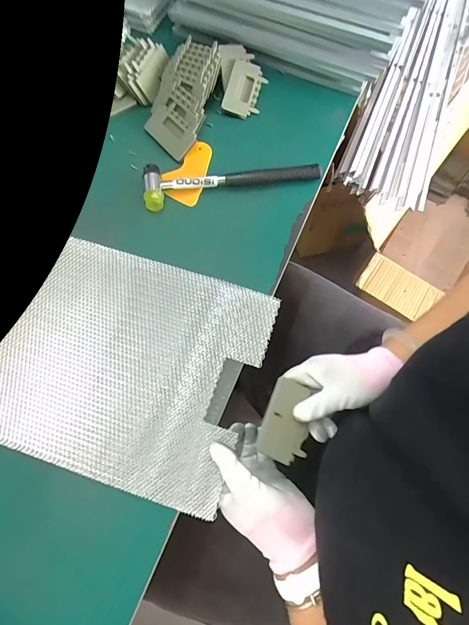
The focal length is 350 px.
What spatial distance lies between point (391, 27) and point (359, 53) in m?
0.05

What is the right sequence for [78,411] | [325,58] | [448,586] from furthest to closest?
[325,58], [78,411], [448,586]

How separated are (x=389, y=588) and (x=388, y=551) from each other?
0.060 feet

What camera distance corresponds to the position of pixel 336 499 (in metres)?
0.28

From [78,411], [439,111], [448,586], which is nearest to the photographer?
[448,586]

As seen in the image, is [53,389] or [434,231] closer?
[53,389]

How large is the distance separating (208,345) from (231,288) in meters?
0.08

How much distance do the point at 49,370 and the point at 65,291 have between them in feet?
0.32

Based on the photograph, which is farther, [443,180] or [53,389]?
[443,180]

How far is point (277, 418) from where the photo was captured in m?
0.38

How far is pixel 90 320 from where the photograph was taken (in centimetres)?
41.6

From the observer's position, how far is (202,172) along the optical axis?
0.53 meters

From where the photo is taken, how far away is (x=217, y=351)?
1.340 ft

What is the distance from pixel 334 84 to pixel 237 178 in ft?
0.80

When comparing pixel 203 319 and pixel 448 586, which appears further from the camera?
pixel 203 319

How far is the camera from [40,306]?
421mm

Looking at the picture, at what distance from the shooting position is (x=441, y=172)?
3.594 ft

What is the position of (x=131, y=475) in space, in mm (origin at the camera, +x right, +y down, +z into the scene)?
(-105, 167, 358)

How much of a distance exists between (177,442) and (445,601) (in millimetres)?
260

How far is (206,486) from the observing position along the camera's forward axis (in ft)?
1.19

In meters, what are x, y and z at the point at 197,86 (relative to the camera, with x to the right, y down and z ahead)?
(-0.053, -0.319, 0.496)

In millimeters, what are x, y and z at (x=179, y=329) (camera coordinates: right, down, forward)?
(-65, 20, 415)

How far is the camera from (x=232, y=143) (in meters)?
0.62
